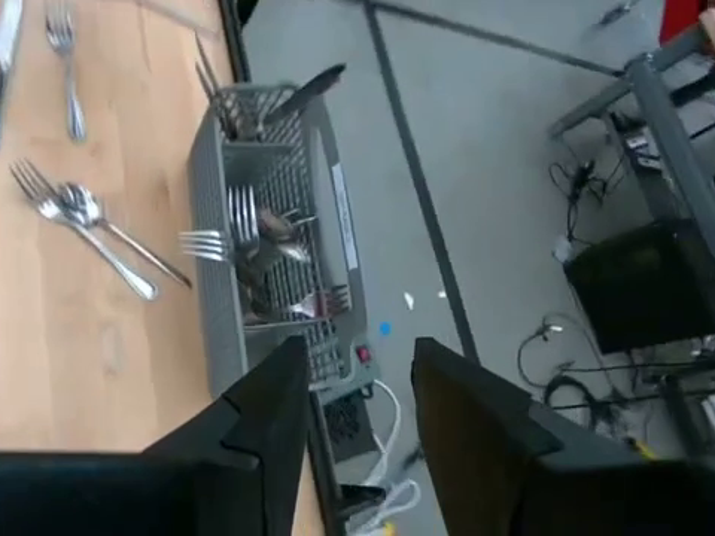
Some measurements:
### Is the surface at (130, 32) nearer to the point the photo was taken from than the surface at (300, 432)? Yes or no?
no

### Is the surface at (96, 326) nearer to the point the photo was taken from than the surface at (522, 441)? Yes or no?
no

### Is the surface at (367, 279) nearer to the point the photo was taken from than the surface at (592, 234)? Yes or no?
yes

